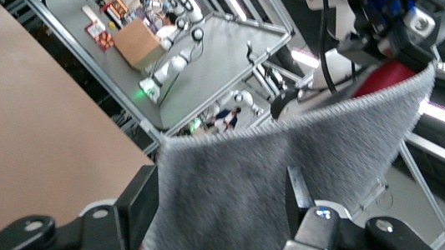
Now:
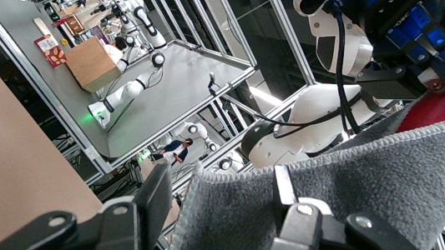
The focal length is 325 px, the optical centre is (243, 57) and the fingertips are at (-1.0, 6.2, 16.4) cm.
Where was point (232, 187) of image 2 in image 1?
[198, 152]
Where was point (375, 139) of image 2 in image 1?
[329, 106]
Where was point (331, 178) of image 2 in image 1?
[288, 142]
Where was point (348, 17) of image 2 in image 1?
out of view
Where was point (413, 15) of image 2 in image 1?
out of view
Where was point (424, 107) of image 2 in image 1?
[382, 72]
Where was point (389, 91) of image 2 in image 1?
[360, 59]
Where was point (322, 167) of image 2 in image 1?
[281, 132]
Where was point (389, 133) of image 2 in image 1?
[344, 100]
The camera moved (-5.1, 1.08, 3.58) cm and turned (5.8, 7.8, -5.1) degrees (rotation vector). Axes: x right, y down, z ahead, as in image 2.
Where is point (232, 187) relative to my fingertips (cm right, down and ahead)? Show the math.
In image 1: (198, 152)
Lens distortion: small
Corrected for the turn = (198, 152) rotated by (-5.8, -7.8, 5.1) degrees = (139, 186)
Shift in x = 139 - 232 = -93 px
Pixels from centre = 139 - 243 = -104 px
Depth = (focal length · move right - pixels from centre · move ahead) / shift = (325 · (-5.1) - (-104) · 3.58) / (-93) = (-1657.5 - (-372.32)) / (-93) = -1285.18 / (-93) = 13.8 cm
Right of the camera = (x - centre x) · depth / focal length = (232 - 243) · 13.8 / 325 = -0.5 cm
Down from the camera = (y - centre y) · depth / focal length = (187 - 57) · 13.8 / 325 = 5.5 cm
Offset = (right, down, depth) - fingertips = (-0.5, 5.5, 13.8) - (-1.0, 6.2, 16.4) = (0.5, -0.7, -2.6) cm
Between the fingers? yes
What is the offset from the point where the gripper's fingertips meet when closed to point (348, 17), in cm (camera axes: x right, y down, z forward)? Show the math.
In image 1: out of view, so can't triangulate
Estimated depth ≈ 33.8 cm
Right of the camera = (x - centre x) · depth / focal length = (348 - 243) · 33.8 / 325 = 10.9 cm
Down from the camera = (y - centre y) · depth / focal length = (17 - 57) · 33.8 / 325 = -4.2 cm
Offset = (right, down, depth) - fingertips = (10.9, -4.2, 33.8) - (-1.0, 6.2, 16.4) = (11.9, -10.4, 17.4) cm
Between the fingers? no
